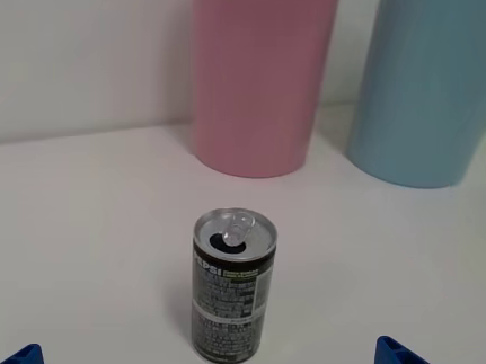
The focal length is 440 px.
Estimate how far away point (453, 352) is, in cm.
33.1
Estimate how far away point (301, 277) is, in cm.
39.1
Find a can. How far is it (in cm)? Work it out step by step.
Location: (235, 290)
Edge pixels: (192, 284), (270, 287)
Apparent size = √((270 - 192)² + (287 - 284)²) = 78 px
Physical size ≈ 5.0 cm
Distance from the camera = focal length × physical size / apparent size = 440 × 5.0 / 78 = 28.2 cm
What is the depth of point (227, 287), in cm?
27.0
